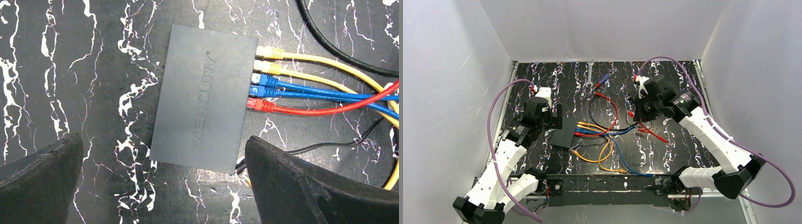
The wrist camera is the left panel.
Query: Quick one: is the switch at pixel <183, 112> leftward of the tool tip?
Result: no
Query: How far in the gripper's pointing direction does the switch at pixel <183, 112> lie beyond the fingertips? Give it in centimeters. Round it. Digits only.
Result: 11
